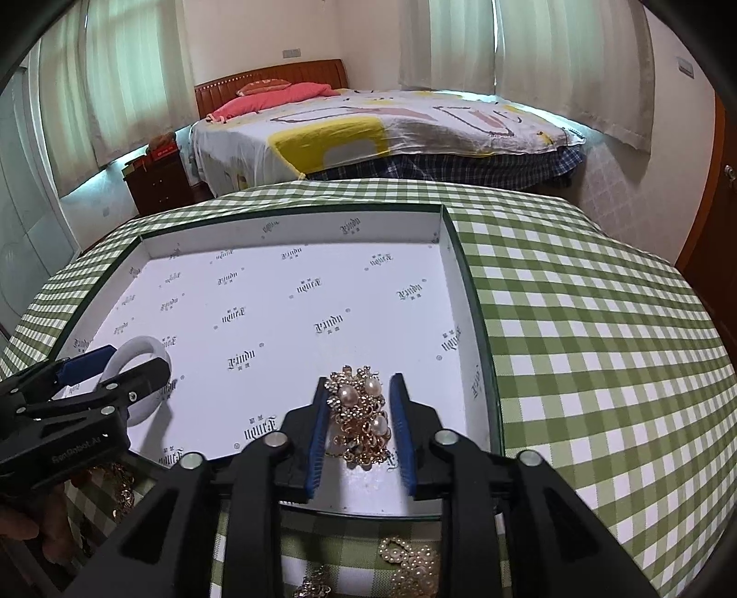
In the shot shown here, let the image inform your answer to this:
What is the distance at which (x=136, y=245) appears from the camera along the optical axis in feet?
0.804

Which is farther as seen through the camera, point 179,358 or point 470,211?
point 470,211

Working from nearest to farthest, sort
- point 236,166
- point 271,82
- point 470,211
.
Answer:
point 470,211, point 236,166, point 271,82

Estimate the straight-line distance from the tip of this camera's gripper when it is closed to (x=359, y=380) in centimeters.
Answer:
0.9

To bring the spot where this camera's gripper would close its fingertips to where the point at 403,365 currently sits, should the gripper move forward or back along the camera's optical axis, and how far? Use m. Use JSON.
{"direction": "forward", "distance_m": 0.024}

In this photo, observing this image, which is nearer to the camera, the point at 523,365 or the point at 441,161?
the point at 523,365

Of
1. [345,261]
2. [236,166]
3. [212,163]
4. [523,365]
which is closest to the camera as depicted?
[523,365]

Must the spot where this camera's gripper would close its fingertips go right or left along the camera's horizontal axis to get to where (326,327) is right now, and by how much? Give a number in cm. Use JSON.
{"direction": "left", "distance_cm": 2.1}

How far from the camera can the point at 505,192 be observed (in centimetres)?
36.4

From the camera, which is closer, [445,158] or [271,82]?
[445,158]

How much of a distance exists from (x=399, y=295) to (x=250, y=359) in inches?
4.18

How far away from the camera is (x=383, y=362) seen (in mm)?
156

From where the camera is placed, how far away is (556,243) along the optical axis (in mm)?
227

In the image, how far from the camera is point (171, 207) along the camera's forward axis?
1.667m

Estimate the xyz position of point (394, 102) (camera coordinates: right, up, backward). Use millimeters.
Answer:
(127, 742, -764)

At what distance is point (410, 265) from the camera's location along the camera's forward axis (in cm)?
21.2

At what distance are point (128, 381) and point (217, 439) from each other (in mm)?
59

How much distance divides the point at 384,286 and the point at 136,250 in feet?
0.939

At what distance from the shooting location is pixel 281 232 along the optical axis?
0.790 feet

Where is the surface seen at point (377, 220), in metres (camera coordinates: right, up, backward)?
(0.016, 0.080, -0.225)

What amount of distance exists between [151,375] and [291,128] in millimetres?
461

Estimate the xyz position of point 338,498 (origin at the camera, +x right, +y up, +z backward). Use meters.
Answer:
(-0.009, -0.082, -0.107)

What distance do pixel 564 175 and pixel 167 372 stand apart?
168.2 cm

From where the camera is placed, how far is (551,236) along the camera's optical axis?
232 mm

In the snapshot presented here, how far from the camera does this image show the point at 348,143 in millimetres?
429

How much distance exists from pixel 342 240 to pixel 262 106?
1925 millimetres

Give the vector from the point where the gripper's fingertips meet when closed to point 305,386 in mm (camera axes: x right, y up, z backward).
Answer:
(-30, -2, -20)
